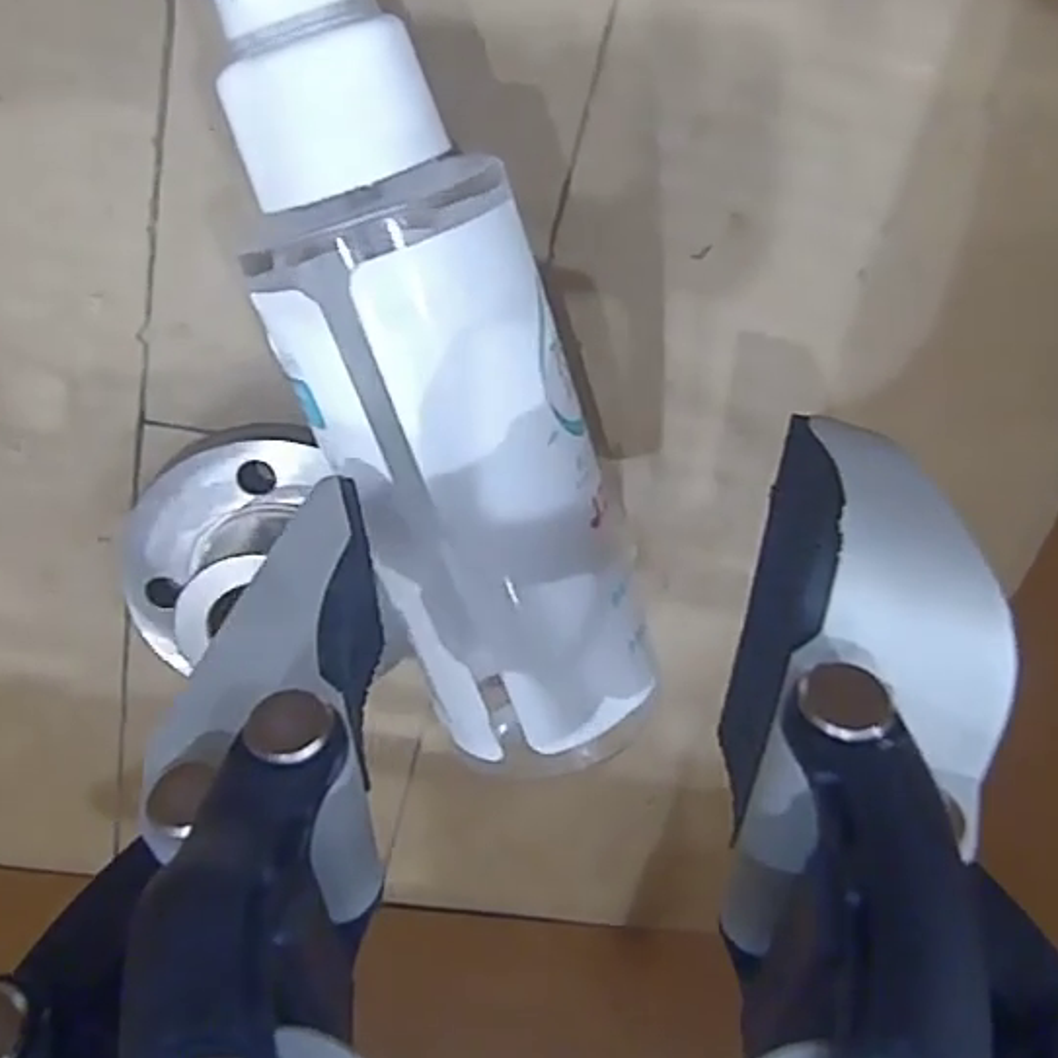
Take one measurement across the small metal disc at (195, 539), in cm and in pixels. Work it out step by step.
Actual size ~ 4.3 cm
Opposite edges: (135, 626), (270, 433)
Apparent size = sqrt((270 - 135)**2 + (626 - 433)**2) = 236 px
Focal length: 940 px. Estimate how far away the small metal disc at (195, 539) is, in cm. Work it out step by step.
Distance = focal length * actual size / apparent size = 940 * 4.3 / 236 = 17.1 cm
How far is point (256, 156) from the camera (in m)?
0.123
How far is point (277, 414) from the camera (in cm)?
16.6
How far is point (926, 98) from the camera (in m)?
0.150
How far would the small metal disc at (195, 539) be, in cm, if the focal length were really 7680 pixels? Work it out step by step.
Distance = focal length * actual size / apparent size = 7680 * 4.3 / 236 = 139.9 cm
